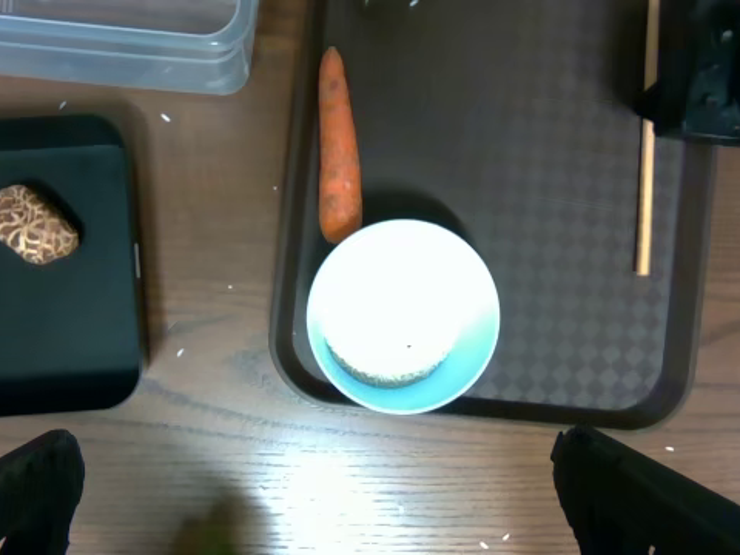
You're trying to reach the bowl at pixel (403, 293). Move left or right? right
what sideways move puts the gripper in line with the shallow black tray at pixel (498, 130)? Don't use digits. right: thirteen centimetres
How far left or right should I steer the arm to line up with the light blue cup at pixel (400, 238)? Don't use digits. right: five centimetres
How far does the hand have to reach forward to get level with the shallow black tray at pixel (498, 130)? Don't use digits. thirty centimetres
